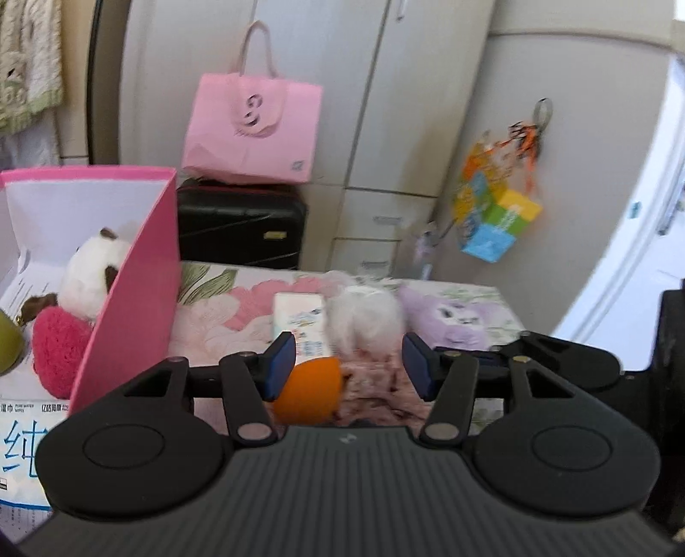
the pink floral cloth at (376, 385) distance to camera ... 198 mm
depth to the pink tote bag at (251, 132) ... 681 mm
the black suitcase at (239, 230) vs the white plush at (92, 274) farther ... the black suitcase
